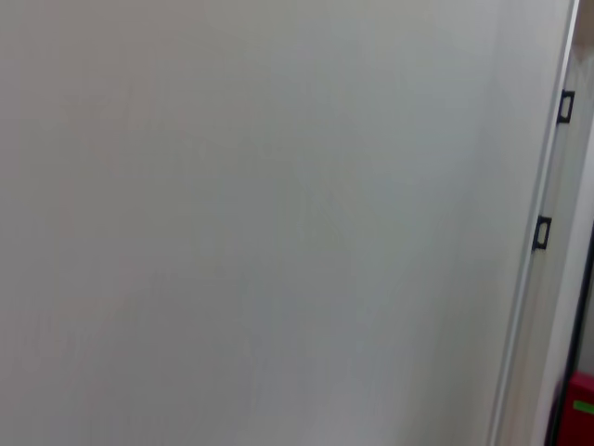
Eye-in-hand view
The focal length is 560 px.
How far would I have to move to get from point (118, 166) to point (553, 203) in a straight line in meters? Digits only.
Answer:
1.196
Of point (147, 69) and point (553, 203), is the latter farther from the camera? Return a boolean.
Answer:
true
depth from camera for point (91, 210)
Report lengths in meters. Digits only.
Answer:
0.322
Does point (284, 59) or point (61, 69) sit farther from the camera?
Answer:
point (284, 59)
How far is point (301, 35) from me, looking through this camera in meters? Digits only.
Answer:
0.438
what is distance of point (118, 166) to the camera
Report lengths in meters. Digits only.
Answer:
0.329
